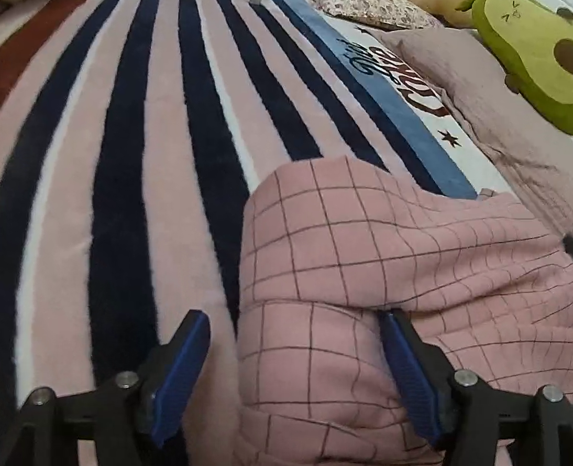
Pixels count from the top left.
Quick one: depth of the avocado plush @ <545, 62> in centimetres?
41.5

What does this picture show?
It shows a gripper's dark fingers at a crumpled pink checked cloth lying on striped bedding.

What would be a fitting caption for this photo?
A gripper reaches for pink checked fabric on a striped bed.

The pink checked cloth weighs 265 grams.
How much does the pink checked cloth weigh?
265 grams

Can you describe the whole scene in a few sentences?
A bunched-up pink cloth with a thin dark grid pattern lies on striped bedding in pink, navy and white. Two dark gripper fingers reach in from the bottom edge, one of them against the cloth. At the top right are a pinkish-grey cushion-like item and part of a green plush with a brown spot, like an avocado.

The spot at pixel <461, 22> is how far from the camera in centimetres?
62.3

How much further from the camera does the spot at pixel <240, 184> appear to be than the spot at pixel <274, 434> in centimetres?
11.9

Estimate the distance from the camera to the striped blanket @ <89, 114>. (in centimetres)
20.1

